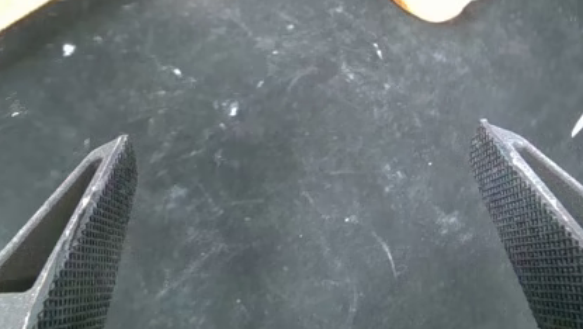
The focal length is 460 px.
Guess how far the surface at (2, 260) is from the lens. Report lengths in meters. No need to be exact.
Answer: ~0.08 meters
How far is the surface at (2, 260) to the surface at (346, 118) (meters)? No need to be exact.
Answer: ~0.21 meters
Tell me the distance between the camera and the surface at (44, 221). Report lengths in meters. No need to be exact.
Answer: ~0.09 meters
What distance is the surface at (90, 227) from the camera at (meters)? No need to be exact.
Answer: ~0.09 meters
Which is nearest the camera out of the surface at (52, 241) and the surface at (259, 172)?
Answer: the surface at (52, 241)
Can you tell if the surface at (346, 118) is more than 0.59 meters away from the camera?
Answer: nope
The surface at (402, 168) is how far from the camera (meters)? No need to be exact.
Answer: ~0.26 meters
